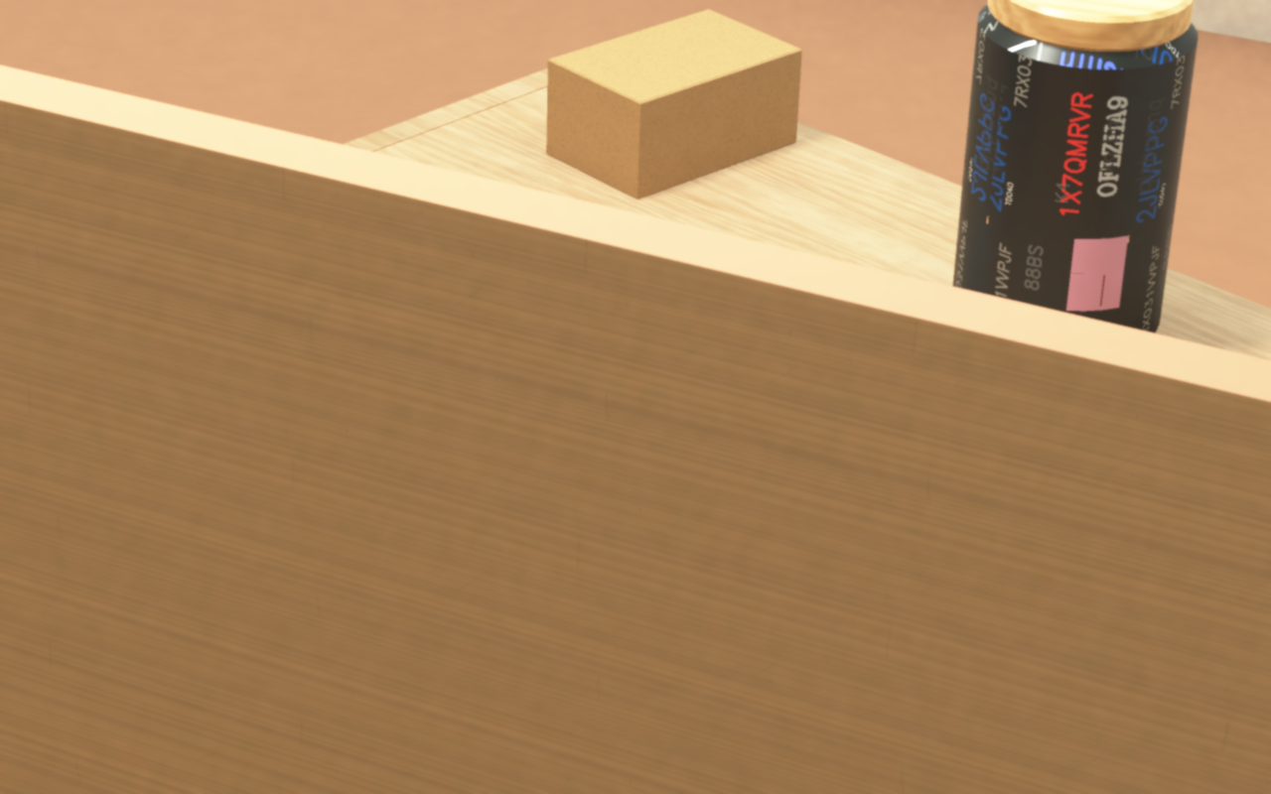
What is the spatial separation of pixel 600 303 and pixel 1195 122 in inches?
133.91

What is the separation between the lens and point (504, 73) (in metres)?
4.11

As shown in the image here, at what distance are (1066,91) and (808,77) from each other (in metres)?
3.02

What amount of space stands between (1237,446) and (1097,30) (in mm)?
469

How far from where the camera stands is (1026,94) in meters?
1.14

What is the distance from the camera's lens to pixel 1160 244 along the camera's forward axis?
1183 mm

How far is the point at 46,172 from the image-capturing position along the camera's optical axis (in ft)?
2.64

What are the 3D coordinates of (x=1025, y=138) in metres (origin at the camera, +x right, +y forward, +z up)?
(0.154, 1.150, 0.102)

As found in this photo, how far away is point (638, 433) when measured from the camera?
0.76m

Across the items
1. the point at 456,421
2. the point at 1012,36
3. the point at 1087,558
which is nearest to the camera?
the point at 1087,558

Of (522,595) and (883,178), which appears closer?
(522,595)

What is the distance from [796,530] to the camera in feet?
2.45

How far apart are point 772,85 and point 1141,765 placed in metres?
0.67

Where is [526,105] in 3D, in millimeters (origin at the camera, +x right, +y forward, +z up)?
(-53, 1411, 142)

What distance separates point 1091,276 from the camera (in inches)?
46.08

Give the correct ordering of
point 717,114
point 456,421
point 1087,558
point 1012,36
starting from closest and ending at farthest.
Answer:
point 1087,558 → point 456,421 → point 1012,36 → point 717,114

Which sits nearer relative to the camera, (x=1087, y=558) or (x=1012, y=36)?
(x=1087, y=558)

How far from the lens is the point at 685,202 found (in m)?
1.32

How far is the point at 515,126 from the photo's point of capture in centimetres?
138.9

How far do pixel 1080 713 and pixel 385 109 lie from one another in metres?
3.32

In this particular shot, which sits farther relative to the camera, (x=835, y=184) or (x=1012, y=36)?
(x=835, y=184)

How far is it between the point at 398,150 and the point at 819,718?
644mm

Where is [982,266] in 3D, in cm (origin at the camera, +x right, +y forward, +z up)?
(14.2, 118.9, 5.3)
